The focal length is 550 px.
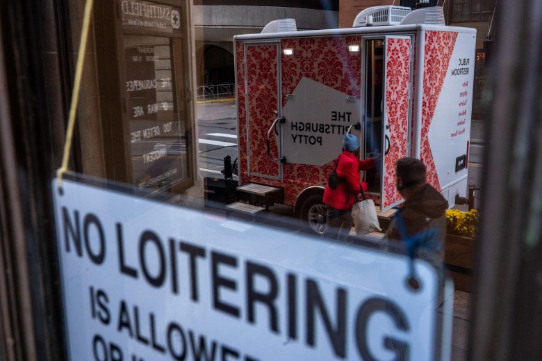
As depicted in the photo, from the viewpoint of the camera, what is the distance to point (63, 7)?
1.86 m

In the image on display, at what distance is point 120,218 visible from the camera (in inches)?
64.6

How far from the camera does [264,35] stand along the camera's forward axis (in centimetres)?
709

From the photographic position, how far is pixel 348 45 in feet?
20.2

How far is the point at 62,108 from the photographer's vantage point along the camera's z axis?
1870mm

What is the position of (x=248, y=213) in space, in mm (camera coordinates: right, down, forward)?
(-283, 419, 6891)

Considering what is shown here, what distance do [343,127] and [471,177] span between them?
3.23 metres

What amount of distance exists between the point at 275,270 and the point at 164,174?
6.80ft

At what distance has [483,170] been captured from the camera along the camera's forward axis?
32.2 inches

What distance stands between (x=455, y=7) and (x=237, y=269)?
10.4 metres

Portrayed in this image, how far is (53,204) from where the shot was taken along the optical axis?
5.92 feet

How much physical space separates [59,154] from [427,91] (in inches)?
203

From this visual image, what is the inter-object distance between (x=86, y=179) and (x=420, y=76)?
4.93 meters

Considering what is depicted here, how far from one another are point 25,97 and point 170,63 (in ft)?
5.72

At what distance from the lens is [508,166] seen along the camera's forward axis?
78 centimetres

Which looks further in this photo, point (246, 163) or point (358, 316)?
point (246, 163)

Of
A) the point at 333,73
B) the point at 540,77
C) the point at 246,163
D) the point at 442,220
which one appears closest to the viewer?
the point at 540,77

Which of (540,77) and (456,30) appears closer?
(540,77)

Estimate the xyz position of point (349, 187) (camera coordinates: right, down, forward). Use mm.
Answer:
(785, 69, 5469)

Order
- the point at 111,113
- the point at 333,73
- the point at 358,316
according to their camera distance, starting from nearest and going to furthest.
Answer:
the point at 358,316, the point at 111,113, the point at 333,73

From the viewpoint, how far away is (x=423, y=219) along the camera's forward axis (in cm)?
291

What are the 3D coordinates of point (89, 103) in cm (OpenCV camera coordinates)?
(-67, -28, 204)
